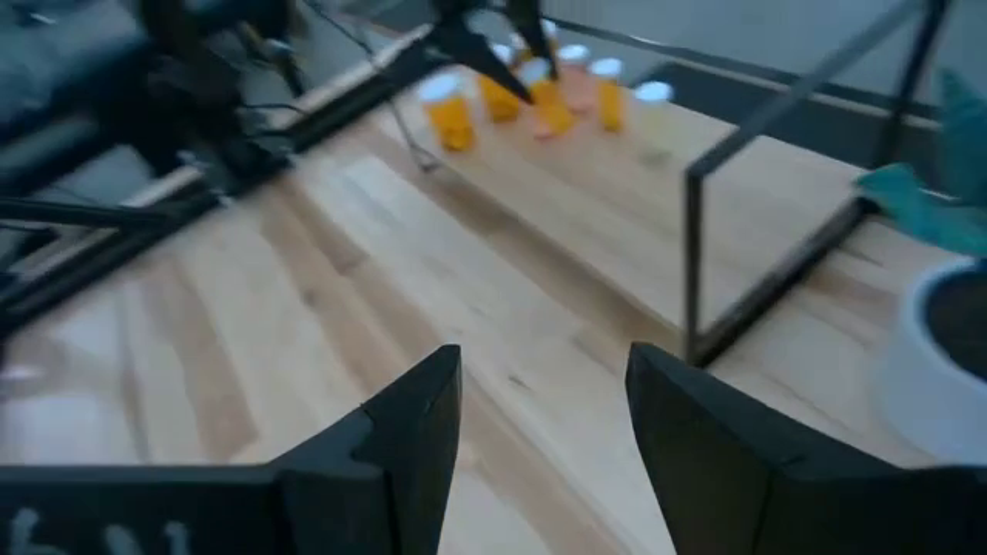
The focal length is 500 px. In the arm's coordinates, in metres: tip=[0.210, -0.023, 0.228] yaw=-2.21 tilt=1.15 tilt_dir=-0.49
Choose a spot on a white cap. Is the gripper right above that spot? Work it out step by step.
White cap: at (656, 93)
Spot straight below the gripper: below the picture
Error right in the picture ≈ 0.080 m
Error up in the picture ≈ 0.327 m
Picture right, in the arm's axes = (cos(yaw), sin(yaw)) = (cos(-2.21), sin(-2.21)) = (-0.597, -0.803)
Picture up, in the arm's axes = (-sin(yaw), cos(yaw)) = (0.803, -0.597)
Move = error right × picture right + error up × picture up = 0.080 × (-0.597, -0.803) + 0.327 × (0.803, -0.597) = (0.215, -0.259) m
New position = tip + move = (0.210, -0.023) + (0.215, -0.259) = (0.425, -0.282) m
Length of the move = √(0.215² + (-0.259)²) = 0.337 m
Lined up (within 0.02 m)? 0.337 ≥ 0.02, so no
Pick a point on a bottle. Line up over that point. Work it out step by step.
Bottle: at (440, 91)
Spot straight below the gripper: below the picture
Error right in the picture ≈ -0.111 m
Error up in the picture ≈ 0.419 m
Picture right, in the arm's axes = (cos(yaw), sin(yaw)) = (cos(-2.21), sin(-2.21)) = (-0.597, -0.803)
Picture up, in the arm's axes = (-sin(yaw), cos(yaw)) = (0.803, -0.597)
Move = error right × picture right + error up × picture up = -0.111 × (-0.597, -0.803) + 0.419 × (0.803, -0.597) = (0.403, -0.161) m
New position = tip + move = (0.210, -0.023) + (0.403, -0.161) = (0.613, -0.184) m
Length of the move = √(0.403² + (-0.161)²) = 0.434 m
Lined up before the move (within 0.02 m)? 0.434 ≥ 0.02, so no
